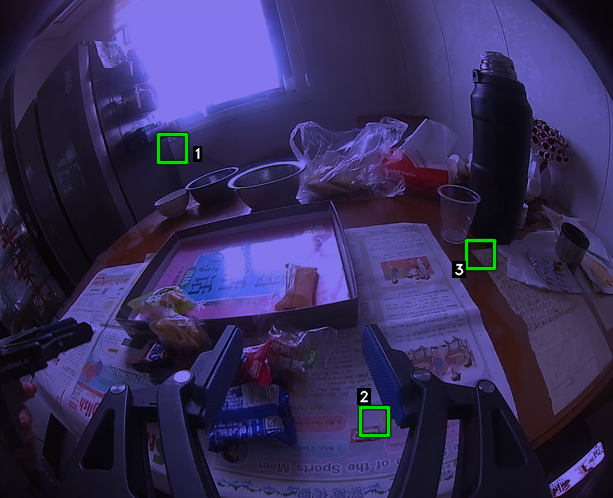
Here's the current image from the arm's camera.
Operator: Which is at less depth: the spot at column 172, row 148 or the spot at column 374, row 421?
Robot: the spot at column 374, row 421
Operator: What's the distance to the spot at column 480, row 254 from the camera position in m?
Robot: 0.270 m
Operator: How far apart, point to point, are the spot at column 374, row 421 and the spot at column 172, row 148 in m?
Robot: 1.642 m
